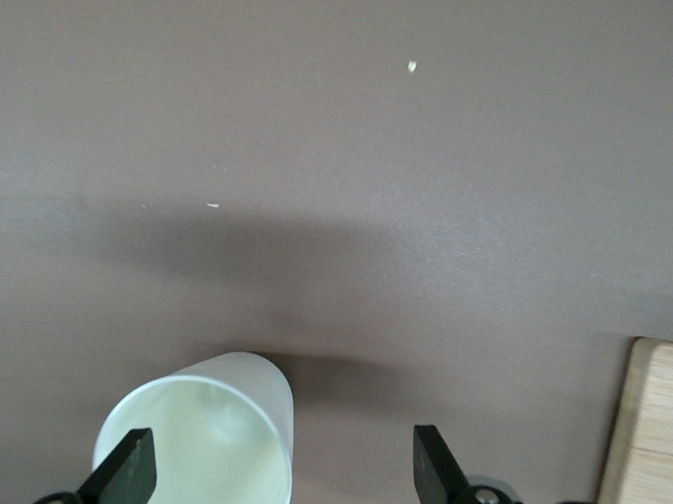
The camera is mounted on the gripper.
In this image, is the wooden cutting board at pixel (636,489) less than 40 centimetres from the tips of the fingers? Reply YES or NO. YES
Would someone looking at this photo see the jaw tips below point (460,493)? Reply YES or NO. NO
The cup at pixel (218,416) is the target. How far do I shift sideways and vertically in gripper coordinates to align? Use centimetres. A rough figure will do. 4 centimetres left; 3 centimetres down
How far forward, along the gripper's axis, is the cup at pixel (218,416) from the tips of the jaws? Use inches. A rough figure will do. 3 inches
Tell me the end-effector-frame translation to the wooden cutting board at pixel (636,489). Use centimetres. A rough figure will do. 17 centimetres right; 5 centimetres down; 4 centimetres forward
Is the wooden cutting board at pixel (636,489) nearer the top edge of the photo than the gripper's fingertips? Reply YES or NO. NO
